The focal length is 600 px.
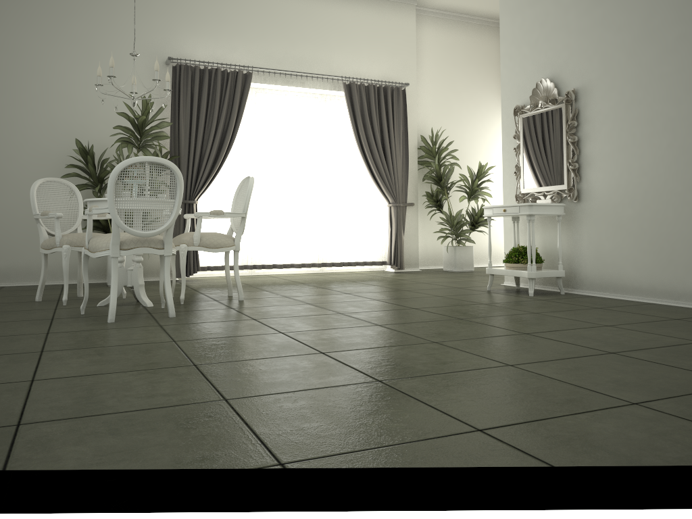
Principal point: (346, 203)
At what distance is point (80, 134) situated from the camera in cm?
687

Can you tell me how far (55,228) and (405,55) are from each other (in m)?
5.56

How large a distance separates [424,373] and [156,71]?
3.38 m

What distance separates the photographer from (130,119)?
246 inches

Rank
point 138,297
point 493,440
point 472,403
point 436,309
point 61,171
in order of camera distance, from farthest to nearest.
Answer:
1. point 61,171
2. point 138,297
3. point 436,309
4. point 472,403
5. point 493,440

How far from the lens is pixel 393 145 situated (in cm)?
822

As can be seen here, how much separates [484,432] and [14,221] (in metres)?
6.35

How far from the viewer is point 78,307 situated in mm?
4589

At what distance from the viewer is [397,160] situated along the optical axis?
8.26 meters

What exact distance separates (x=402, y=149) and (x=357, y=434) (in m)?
6.89

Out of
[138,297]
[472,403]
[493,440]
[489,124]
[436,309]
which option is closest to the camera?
[493,440]

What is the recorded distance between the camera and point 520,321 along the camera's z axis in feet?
12.2

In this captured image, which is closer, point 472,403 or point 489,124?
point 472,403

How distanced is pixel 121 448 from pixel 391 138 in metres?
6.93

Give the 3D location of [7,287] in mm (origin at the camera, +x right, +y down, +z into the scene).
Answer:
(-3588, 894, 6317)

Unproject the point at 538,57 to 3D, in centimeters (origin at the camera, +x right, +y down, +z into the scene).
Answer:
(188, -143, 584)

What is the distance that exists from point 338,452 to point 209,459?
323 millimetres

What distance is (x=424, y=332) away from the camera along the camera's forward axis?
11.0 feet

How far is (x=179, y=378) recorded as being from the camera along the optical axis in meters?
2.31

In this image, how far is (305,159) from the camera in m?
7.94

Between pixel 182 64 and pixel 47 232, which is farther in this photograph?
pixel 182 64

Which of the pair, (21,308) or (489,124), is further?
(489,124)

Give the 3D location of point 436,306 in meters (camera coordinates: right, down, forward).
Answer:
(0.68, 0.78, 4.48)
